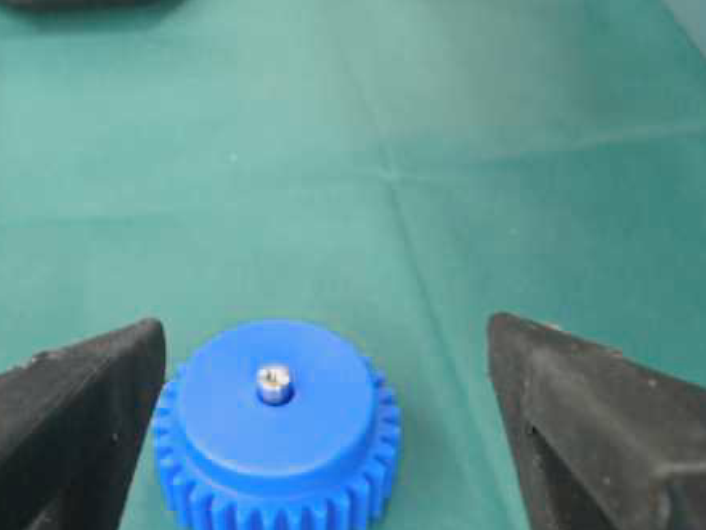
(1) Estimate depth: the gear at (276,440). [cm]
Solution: 36.0 centimeters.
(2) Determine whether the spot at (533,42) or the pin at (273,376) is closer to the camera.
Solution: The pin at (273,376).
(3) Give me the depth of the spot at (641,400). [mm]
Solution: 105 millimeters.
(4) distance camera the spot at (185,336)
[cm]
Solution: 43.7 centimeters.
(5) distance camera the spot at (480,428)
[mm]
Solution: 411 millimeters.
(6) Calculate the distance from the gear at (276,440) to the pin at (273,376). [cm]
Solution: 2.6 centimeters.
